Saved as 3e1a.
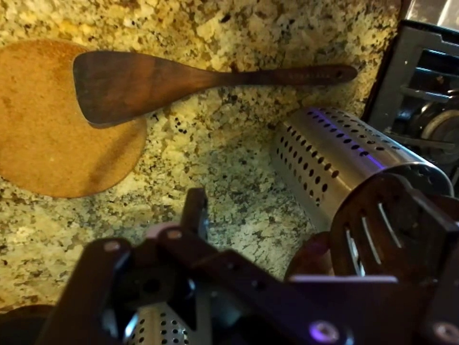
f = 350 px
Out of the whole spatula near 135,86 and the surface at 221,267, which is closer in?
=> The surface at 221,267, it seems.
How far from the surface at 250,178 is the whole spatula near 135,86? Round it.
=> The distance is about 7 inches.
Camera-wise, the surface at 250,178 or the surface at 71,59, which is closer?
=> Should be the surface at 71,59.
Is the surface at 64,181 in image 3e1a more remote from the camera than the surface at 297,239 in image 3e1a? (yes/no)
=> No
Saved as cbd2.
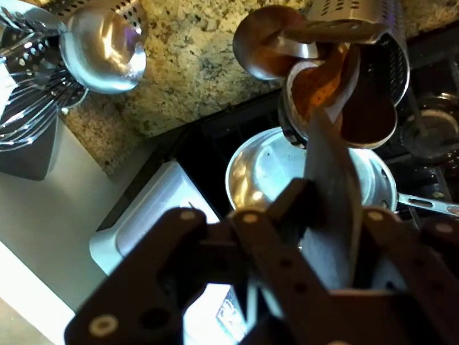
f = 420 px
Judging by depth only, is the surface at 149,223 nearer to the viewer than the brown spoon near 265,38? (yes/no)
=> No
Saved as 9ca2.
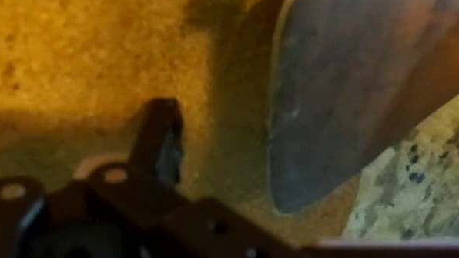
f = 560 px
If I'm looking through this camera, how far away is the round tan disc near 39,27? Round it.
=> The camera is 5 inches from the round tan disc near 39,27.
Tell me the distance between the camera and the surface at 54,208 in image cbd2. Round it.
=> 24 inches from the camera.
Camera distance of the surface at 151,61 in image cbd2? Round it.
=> I'd say 27 inches.
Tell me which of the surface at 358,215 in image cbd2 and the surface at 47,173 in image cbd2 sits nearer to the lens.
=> The surface at 358,215 in image cbd2, by the look of it.
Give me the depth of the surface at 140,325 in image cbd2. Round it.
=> Estimated at 3 inches.
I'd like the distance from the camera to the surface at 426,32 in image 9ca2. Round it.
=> It's 8 inches away.
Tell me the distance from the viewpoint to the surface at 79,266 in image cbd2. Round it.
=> Roughly 24 inches from the viewpoint.
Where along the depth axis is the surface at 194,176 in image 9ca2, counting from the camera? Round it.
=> Roughly 7 inches.
